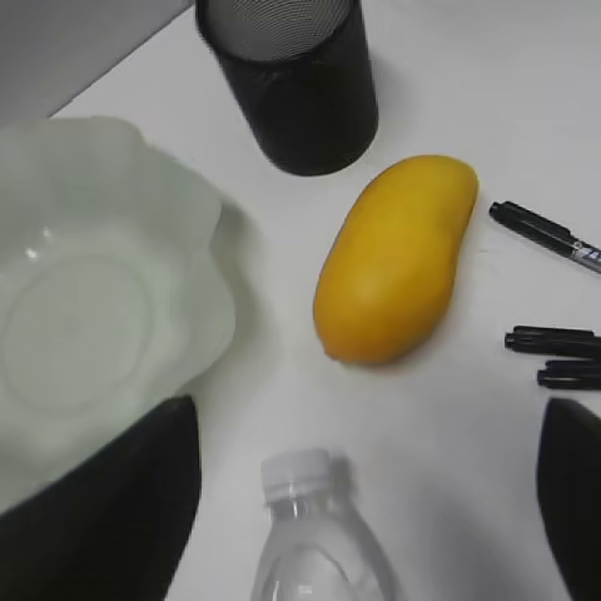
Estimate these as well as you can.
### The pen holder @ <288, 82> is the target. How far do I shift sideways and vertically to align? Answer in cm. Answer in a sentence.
For the TCP to aim directly at the pen holder @ <288, 82>, the required in-plane correction is 3.4 cm to the left and 5.8 cm up.

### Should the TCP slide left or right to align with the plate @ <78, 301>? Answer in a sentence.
In this image, the plate @ <78, 301> sits on the gripper's left.

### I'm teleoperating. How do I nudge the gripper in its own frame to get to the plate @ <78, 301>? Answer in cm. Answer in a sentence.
The hand-frame displacement from the fingertips to the plate @ <78, 301> is 16.4 cm to the left, 6.6 cm down and 23.3 cm forward.

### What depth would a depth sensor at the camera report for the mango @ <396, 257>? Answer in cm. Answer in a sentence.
By my estimate, the mango @ <396, 257> is 28.3 cm from the camera.

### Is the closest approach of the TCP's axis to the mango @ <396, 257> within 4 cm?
yep

